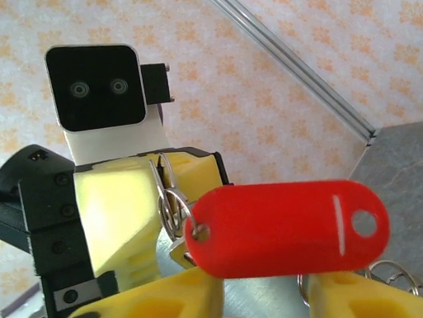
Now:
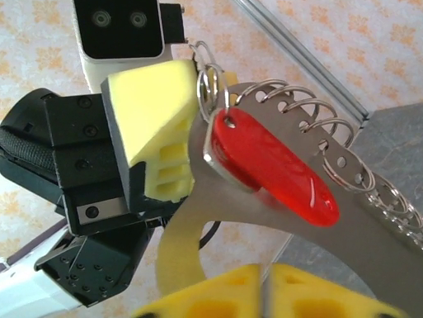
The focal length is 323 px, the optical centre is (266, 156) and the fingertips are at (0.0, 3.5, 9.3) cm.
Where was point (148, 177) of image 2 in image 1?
[119, 280]
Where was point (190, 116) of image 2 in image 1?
[156, 230]
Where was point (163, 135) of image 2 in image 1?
[128, 248]
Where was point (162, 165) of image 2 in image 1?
[133, 268]
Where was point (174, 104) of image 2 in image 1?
[137, 221]
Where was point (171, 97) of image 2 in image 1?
[134, 211]
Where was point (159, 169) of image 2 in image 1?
[131, 272]
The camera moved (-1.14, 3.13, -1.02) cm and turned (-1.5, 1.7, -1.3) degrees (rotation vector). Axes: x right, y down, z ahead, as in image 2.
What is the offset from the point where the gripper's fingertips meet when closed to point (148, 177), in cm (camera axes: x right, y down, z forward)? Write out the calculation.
Match in image 1: (119, 280)
Lens distortion: small
Without the rotation = (119, 280) rotated by (1.5, -1.7, 1.3) degrees = (106, 269)
Parallax in y = 269 - 177 = 92 px
Pixels from centre = 269 - 156 = 113 px
Depth = (focal length * move down - pixels from centre * move ahead) / parallax = (323 * 3.13 - 113 * (-1.02)) / 92 = (1010.99 - (-115.26)) / 92 = 1126.25 / 92 = 12.2 cm
Right of the camera = (x - centre x) * depth / focal length = (148 - 266) * 12.2 / 323 = -4.5 cm
Down from the camera = (y - centre y) * depth / focal length = (177 - 156) * 12.2 / 323 = 0.8 cm
From the fingertips = (right, down, depth) - fingertips = (-4.5, 0.8, 12.2) - (0.0, 3.5, 9.3) = (-4.5, -2.7, 2.9) cm
Would the fingertips close on that exact spot? no
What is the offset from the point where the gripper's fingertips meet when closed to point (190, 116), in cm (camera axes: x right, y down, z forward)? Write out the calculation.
Match in image 1: (156, 230)
Lens distortion: small
Without the rotation = (156, 230) rotated by (1.5, -1.7, 1.3) degrees = (144, 219)
Parallax in y = 219 - 116 = 103 px
Pixels from centre = 219 - 156 = 63 px
Depth = (focal length * move down - pixels from centre * move ahead) / parallax = (323 * 3.13 - 63 * (-1.02)) / 103 = (1010.99 - (-64.26)) / 103 = 1075.25 / 103 = 10.4 cm
Right of the camera = (x - centre x) * depth / focal length = (190 - 266) * 10.4 / 323 = -2.4 cm
Down from the camera = (y - centre y) * depth / focal length = (116 - 156) * 10.4 / 323 = -1.3 cm
From the fingertips = (right, down, depth) - fingertips = (-2.4, -1.3, 10.4) - (0.0, 3.5, 9.3) = (-2.4, -4.8, 1.1) cm
Would the fingertips close on that exact spot? no
